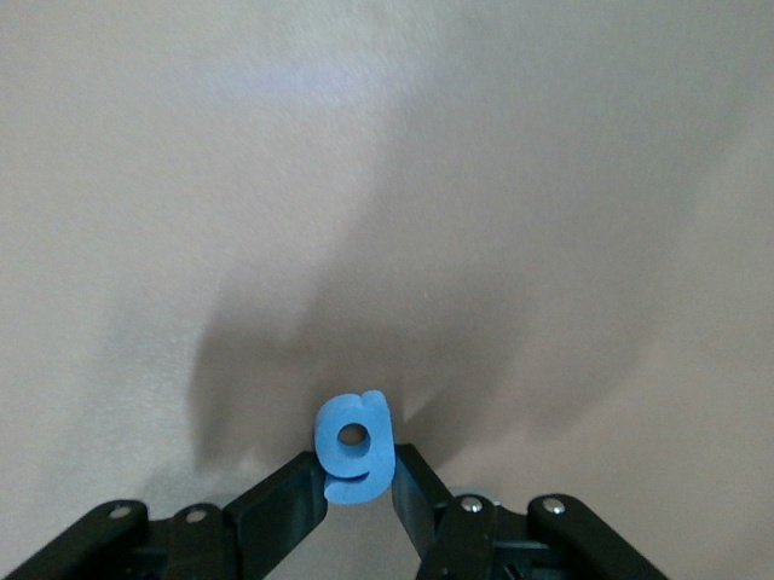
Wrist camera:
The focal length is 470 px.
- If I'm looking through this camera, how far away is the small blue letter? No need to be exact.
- 0.14 meters.
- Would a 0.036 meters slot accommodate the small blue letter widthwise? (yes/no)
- Yes.
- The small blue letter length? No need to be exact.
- I'd guess 0.03 meters.
